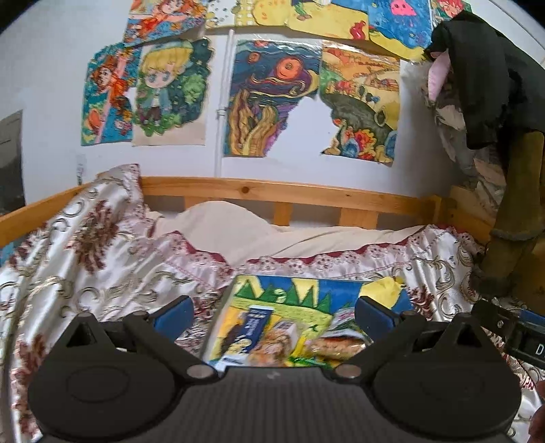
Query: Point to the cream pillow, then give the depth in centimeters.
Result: (218, 222), 64 cm
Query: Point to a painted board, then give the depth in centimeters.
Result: (307, 290), 52 cm
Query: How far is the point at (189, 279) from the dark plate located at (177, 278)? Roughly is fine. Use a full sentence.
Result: I can't answer that: there isn't a dark plate in the photo.
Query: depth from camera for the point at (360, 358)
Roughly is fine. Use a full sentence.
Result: Measured from the camera, the point at (360, 358) is 6 cm away.
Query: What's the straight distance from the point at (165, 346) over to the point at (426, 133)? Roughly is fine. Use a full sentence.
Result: The distance from the point at (165, 346) to the point at (426, 133) is 90 cm.
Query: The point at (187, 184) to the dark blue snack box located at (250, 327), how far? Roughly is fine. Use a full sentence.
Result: A string stretched from the point at (187, 184) to the dark blue snack box located at (250, 327) would measure 47 cm.
